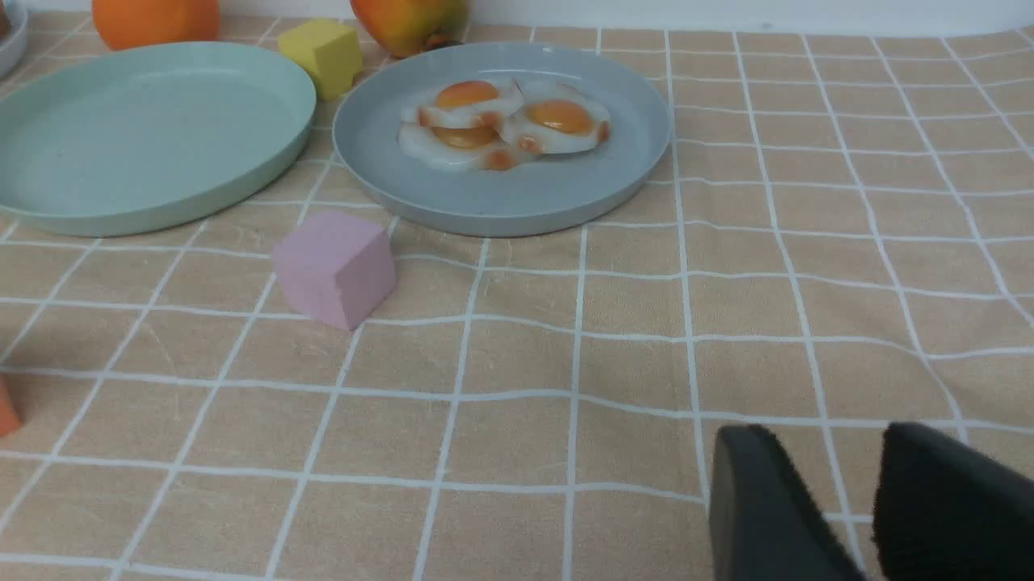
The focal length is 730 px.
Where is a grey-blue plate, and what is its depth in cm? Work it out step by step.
Position in the image: (540, 198)
Edges: (334, 140), (670, 140)
Span in pixels = 670 − 334 = 336 px
True span ≈ 18.7 cm
Distance = focal length × true span / span in pixels = 730 × 18.7 / 336 = 40.6 cm
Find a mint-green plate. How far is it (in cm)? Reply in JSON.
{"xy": [156, 131], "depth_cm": 43.4}
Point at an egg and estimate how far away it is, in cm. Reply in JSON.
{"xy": [472, 103], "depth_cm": 41.2}
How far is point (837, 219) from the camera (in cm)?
37.2
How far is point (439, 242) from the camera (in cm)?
36.2
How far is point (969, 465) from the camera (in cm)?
9.7
